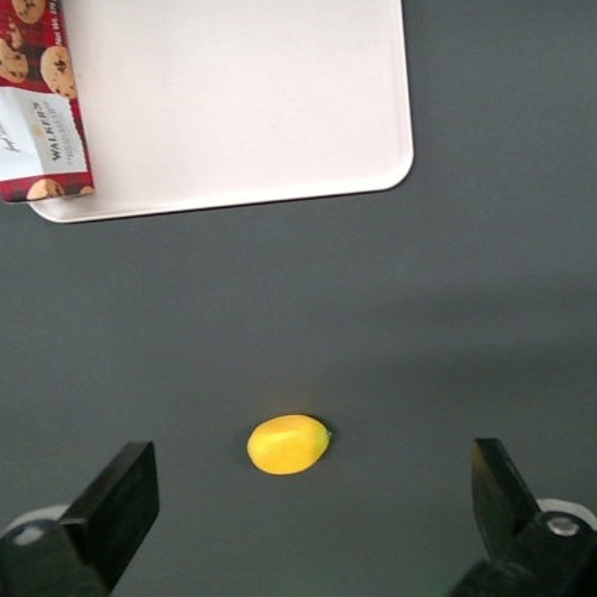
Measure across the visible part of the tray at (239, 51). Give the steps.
Real size ≈ 31.2 cm
Edge pixels: (77, 74), (406, 74)
Size in pixels = 406 - 77 = 329 px
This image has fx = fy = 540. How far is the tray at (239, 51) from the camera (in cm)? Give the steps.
Depth = focal length * real size / size in pixels = 540 * 31.2 / 329 = 51.2 cm
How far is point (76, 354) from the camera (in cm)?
56.0
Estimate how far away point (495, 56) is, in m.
0.51
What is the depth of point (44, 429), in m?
0.57
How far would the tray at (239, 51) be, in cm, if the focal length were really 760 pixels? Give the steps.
Depth = focal length * real size / size in pixels = 760 * 31.2 / 329 = 72.1 cm
